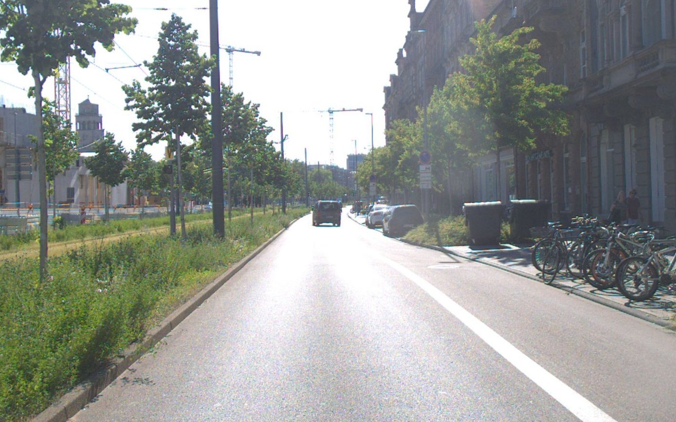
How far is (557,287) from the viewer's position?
46.5 ft

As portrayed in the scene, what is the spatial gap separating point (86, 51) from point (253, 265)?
36.7 ft

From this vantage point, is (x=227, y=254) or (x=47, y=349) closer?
(x=47, y=349)

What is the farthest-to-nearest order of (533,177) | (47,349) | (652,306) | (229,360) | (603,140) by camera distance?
1. (533,177)
2. (603,140)
3. (652,306)
4. (229,360)
5. (47,349)

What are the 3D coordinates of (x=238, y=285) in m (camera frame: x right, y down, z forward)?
(-1.88, 1.35, 14.66)

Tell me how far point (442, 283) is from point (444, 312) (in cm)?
405

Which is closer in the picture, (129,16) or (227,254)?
(129,16)

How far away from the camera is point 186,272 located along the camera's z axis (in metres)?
13.9

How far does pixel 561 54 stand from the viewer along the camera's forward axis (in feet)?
118

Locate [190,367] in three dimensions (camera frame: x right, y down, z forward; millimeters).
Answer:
(-1389, 1413, 7314)

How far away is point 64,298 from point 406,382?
12.8ft

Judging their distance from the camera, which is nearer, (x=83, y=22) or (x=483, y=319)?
(x=83, y=22)

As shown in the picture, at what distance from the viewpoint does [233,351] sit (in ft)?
26.9

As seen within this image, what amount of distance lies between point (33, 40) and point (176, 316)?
11.8 ft

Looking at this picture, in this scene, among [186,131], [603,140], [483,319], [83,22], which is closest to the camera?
[83,22]

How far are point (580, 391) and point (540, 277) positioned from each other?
31.1 feet

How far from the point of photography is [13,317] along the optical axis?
6.54 metres

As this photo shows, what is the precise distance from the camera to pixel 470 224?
26.6 meters

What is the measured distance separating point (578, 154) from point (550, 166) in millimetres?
4367

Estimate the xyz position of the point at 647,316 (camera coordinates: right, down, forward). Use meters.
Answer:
(4.18, 1.37, 10.53)

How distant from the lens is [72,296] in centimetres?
748

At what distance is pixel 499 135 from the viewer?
92.3ft

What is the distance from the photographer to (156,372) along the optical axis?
279 inches
